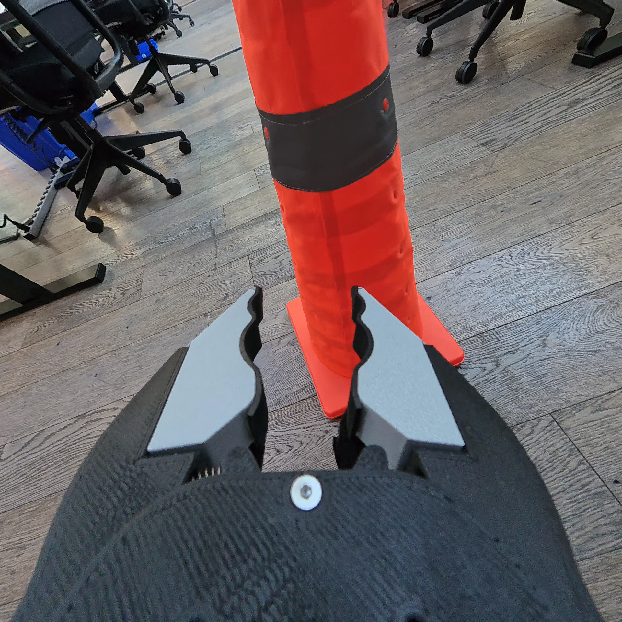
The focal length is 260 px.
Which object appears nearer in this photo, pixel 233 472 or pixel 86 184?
pixel 233 472

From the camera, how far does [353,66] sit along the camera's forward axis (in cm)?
16.8

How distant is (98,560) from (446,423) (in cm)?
7.4

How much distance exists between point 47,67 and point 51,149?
4.254 ft

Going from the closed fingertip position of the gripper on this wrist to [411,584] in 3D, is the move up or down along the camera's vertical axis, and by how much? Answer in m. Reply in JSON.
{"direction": "down", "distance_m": 0.055}

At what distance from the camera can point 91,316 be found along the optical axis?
2.892 ft

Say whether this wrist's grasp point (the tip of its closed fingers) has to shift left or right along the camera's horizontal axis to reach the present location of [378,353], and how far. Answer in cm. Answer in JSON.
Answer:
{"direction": "right", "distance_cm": 2.5}

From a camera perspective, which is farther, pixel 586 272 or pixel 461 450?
pixel 586 272

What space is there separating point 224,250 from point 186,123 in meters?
1.301

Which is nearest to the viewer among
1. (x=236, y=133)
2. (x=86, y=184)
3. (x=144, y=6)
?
(x=86, y=184)

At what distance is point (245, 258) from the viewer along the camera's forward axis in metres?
0.834

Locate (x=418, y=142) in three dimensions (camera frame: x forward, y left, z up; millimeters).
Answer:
(916, -377, 593)

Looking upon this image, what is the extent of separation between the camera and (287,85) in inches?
6.82

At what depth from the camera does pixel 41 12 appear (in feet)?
2.634

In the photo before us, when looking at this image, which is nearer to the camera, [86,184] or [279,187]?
[279,187]

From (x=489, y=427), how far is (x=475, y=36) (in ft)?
6.214

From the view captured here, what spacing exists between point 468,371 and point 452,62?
1.403 m

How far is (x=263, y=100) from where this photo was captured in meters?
0.191

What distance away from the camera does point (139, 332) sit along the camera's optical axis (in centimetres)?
78.3

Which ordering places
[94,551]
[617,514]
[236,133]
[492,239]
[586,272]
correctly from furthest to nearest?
[236,133] > [492,239] > [586,272] > [617,514] > [94,551]

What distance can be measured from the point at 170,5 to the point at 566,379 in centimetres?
290.0

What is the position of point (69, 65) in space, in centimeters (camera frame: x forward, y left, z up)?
(79.8, 73.8, 75.1)

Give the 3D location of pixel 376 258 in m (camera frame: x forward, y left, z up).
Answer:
(0.290, -0.073, 0.059)

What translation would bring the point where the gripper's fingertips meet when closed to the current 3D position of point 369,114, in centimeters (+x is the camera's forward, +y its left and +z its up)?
(3.8, -4.4, 13.1)

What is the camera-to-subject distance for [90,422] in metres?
0.661

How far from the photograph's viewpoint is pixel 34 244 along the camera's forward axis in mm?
1291

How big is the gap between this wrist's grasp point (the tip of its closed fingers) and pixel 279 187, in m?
0.152
